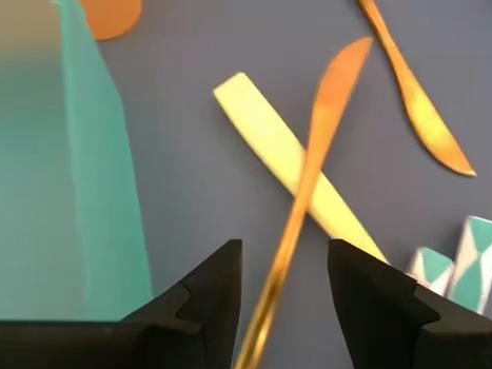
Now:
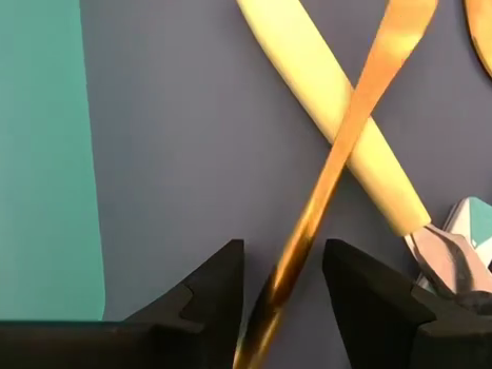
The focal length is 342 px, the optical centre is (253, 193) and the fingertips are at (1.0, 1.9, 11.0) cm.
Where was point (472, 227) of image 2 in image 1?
[425, 271]
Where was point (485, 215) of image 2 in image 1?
[434, 260]
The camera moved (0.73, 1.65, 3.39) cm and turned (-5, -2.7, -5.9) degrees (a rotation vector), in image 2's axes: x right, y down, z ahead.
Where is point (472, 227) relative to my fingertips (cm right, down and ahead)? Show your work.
Same point in image 1: (425, 271)
Lens distortion: small
Corrected for the turn = (425, 271) rotated by (5, 2.7, 5.9) degrees = (435, 260)
Shift in x = 435 - 472 = -37 px
Pixels from centre = 435 - 253 = 182 px
Depth = (focal length × move right - pixels from centre × move ahead) / shift = (342 × 0.73 - 182 × 3.39) / (-37) = (249.66 - 616.98) / (-37) = -367.32 / (-37) = 9.9 cm
Right of the camera = (x - centre x) × depth / focal length = (472 - 253) × 9.9 / 342 = 6.3 cm
Down from the camera = (y - centre y) × depth / focal length = (227 - 193) × 9.9 / 342 = 1.0 cm
Offset = (right, down, depth) - fingertips = (6.3, 1.0, 9.9) - (1.0, 1.9, 11.0) = (5.3, -0.9, -1.1) cm
Is that point where the fingertips would close? no
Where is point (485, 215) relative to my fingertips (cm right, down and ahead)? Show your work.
Same point in image 1: (434, 260)
Lens distortion: small
Corrected for the turn = (434, 260) rotated by (5, 2.7, 5.9) degrees = (446, 250)
Shift in x = 446 - 485 = -39 px
Pixels from centre = 446 - 253 = 193 px
Depth = (focal length × move right - pixels from centre × move ahead) / shift = (342 × 0.73 - 193 × 3.39) / (-39) = (249.66 - 654.27) / (-39) = -404.61 / (-39) = 10.4 cm
Right of the camera = (x - centre x) × depth / focal length = (485 - 253) × 10.4 / 342 = 7.1 cm
Down from the camera = (y - centre y) × depth / focal length = (215 - 193) × 10.4 / 342 = 0.7 cm
Offset = (right, down, depth) - fingertips = (7.1, 0.7, 10.4) - (1.0, 1.9, 11.0) = (6.1, -1.2, -0.6) cm
Is that point where the fingertips would close? no
